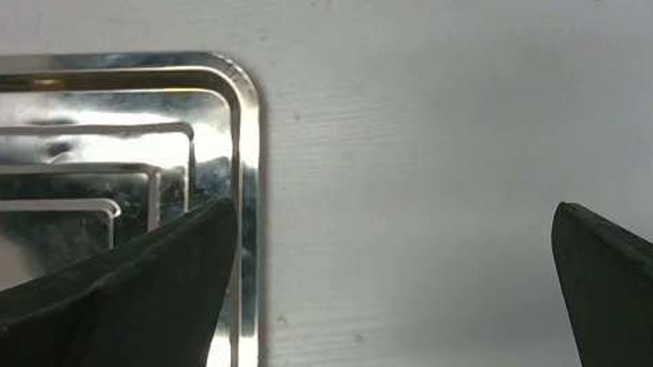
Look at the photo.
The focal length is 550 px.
In the left-right direction, how far is the ridged steel tray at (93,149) from the fingers? No need to be exact.
Answer:
18cm left
What's the depth of the ridged steel tray in this frame? No need to be exact.
Answer:
roughly 31cm
